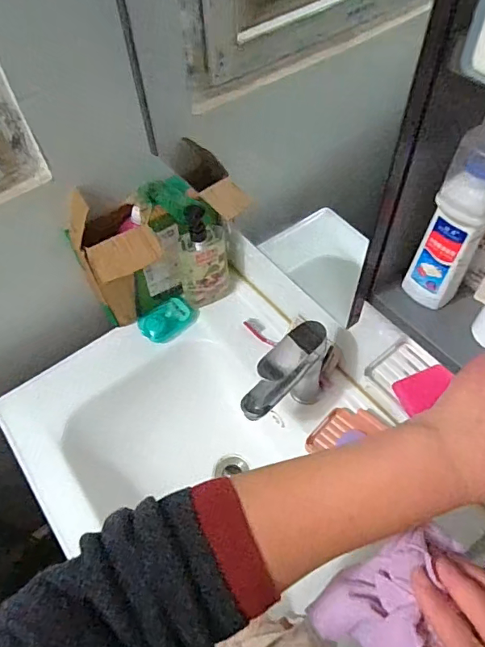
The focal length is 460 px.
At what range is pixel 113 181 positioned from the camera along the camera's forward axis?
704mm

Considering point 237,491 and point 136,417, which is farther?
point 136,417

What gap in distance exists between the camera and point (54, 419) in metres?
0.726

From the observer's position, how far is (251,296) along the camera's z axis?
0.819 metres

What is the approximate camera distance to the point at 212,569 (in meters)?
0.252

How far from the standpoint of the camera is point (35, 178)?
0.644 metres

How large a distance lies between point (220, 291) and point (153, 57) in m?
0.376

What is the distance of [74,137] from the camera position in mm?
632

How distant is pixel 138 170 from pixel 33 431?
0.434 metres

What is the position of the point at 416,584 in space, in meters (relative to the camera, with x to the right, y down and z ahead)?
(0.116, 0.174, 0.310)

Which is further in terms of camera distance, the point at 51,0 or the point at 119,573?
the point at 51,0

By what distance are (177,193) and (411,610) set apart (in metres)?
0.578

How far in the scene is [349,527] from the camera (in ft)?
0.876

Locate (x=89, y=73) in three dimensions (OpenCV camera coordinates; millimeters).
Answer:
(-199, -327, 606)

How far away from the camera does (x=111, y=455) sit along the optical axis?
736 mm

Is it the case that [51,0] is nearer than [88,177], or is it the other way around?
[51,0]

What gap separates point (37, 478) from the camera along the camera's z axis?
688 millimetres

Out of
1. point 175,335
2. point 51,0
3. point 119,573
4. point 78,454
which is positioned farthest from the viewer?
point 175,335

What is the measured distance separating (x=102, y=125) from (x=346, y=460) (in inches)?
22.83

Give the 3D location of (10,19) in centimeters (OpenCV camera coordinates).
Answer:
(-24.9, -32.6, 49.8)

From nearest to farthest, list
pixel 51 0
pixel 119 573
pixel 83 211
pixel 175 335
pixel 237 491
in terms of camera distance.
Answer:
pixel 119 573, pixel 237 491, pixel 51 0, pixel 83 211, pixel 175 335

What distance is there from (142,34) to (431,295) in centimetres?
49.2

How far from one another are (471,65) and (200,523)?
0.890 ft
